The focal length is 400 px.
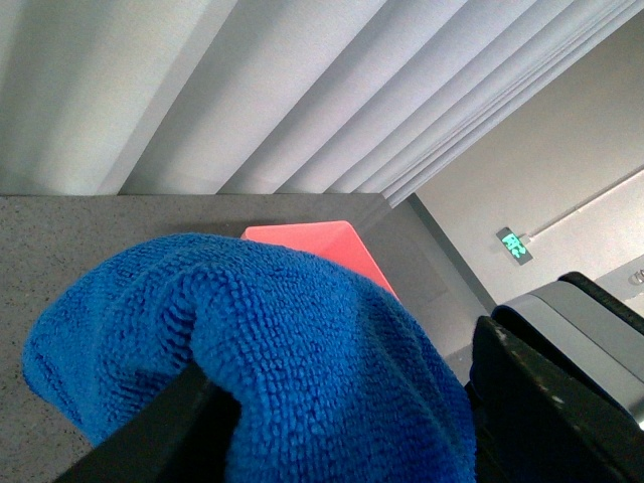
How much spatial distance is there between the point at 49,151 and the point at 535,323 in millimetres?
464

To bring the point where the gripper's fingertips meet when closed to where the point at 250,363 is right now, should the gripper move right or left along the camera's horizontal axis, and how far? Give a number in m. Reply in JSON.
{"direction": "left", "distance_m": 0.022}

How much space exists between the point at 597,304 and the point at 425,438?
94 millimetres

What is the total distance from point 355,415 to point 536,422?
3.5cm

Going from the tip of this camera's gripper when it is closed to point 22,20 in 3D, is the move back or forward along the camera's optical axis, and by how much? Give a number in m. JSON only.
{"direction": "forward", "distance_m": 0.186}

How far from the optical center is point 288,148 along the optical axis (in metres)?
0.671

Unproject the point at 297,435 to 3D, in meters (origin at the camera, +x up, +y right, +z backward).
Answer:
(-0.033, -0.004, -0.070)

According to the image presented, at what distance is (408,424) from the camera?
0.085 meters

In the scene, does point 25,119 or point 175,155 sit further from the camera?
point 175,155

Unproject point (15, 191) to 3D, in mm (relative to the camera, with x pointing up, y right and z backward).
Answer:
(61, -336, -436)

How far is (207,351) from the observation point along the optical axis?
0.074 meters

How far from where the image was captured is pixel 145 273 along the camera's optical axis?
9.0 cm

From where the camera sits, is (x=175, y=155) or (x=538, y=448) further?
(x=175, y=155)

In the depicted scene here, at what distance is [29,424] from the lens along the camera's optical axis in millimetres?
314

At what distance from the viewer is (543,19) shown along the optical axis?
0.723 metres

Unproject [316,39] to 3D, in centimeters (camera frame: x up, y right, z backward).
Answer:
(24.4, -0.6, -47.0)

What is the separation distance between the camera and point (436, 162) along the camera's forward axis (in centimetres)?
109.6

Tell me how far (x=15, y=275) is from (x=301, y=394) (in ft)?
1.386

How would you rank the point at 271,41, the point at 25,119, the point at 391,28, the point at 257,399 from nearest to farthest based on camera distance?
the point at 257,399 → the point at 25,119 → the point at 271,41 → the point at 391,28

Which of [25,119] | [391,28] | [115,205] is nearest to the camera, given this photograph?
[25,119]

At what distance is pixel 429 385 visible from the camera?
10.2cm

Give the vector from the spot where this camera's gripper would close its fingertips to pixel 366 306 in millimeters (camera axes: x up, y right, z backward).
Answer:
(6, 3, -5)

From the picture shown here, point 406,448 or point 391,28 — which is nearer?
point 406,448

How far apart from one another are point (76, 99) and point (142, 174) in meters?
0.161

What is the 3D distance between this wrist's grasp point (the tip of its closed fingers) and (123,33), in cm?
34.2

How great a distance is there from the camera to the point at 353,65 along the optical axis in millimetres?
590

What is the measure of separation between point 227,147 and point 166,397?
533mm
